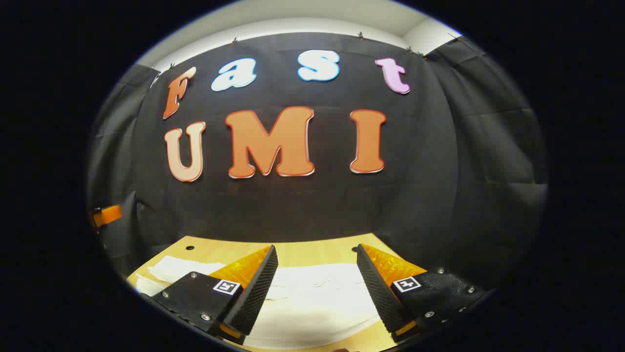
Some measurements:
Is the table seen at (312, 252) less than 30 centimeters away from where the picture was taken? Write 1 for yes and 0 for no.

0

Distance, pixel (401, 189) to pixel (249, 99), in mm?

894 millimeters

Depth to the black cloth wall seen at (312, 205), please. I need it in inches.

28 inches

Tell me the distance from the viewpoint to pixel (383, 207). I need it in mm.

776 millimeters

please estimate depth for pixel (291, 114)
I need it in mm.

566 millimeters

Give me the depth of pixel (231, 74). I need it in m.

0.47 meters

